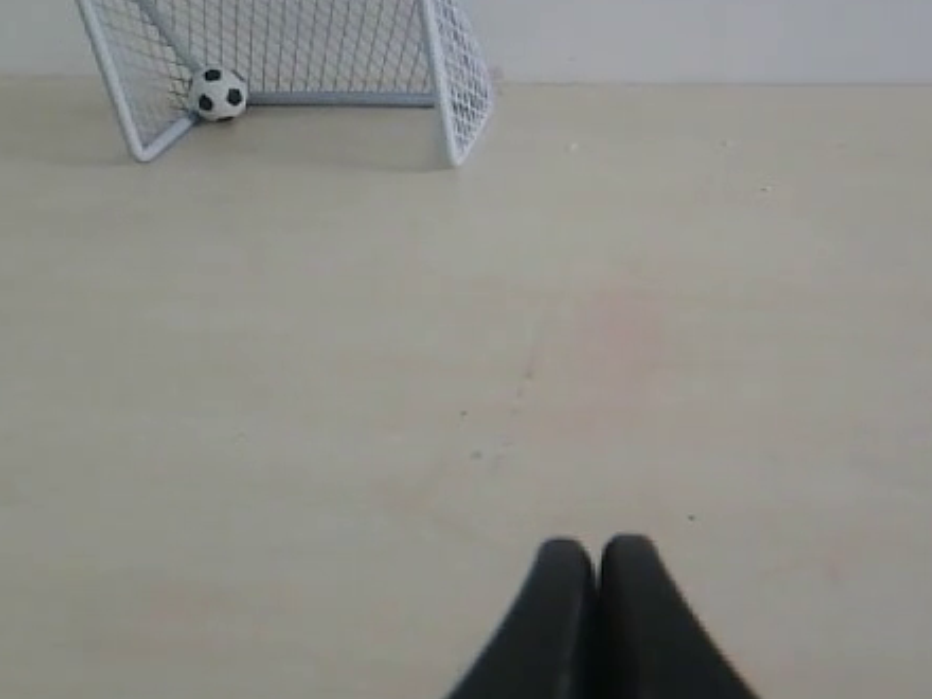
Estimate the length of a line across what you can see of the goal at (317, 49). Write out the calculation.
Physical span ≈ 21.6 cm
Endpoints: (94, 49), (479, 49)
Span in pixels = 479 - 94 = 385 px
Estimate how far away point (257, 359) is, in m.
0.459
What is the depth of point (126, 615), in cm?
34.8
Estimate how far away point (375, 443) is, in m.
0.408
